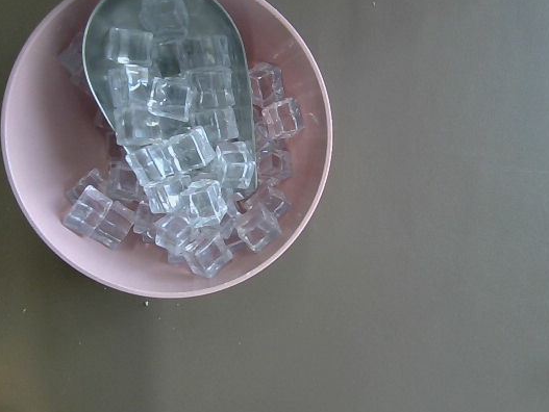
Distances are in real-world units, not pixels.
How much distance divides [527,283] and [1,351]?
445mm

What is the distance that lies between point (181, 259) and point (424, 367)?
237 mm

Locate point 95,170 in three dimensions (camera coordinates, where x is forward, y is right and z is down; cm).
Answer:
(34.4, -12.9, -2.6)

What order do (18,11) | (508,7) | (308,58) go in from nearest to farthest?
(308,58)
(18,11)
(508,7)

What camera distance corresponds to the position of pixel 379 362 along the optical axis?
0.414 metres

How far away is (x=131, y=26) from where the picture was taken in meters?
0.288

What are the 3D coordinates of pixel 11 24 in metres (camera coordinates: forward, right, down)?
(0.369, -0.204, -0.141)

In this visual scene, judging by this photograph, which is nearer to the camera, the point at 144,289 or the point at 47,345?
the point at 144,289

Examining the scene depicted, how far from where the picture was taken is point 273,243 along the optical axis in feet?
1.034

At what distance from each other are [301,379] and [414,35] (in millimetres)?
300

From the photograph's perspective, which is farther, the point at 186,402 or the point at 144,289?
the point at 186,402

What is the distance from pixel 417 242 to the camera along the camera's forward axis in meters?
0.409

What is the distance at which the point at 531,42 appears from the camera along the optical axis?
1.326ft

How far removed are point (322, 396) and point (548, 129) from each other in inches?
11.68

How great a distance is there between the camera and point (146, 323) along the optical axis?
395 millimetres

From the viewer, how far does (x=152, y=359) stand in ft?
1.304

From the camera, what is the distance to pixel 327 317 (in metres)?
0.407

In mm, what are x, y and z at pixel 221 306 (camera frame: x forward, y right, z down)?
(399, -44, 84)

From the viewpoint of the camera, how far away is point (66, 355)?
0.391 metres

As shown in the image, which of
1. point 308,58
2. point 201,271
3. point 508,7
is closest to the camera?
point 308,58

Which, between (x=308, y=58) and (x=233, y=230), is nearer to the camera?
(x=308, y=58)

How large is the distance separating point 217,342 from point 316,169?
181mm

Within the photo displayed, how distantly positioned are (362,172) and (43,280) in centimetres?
27.4
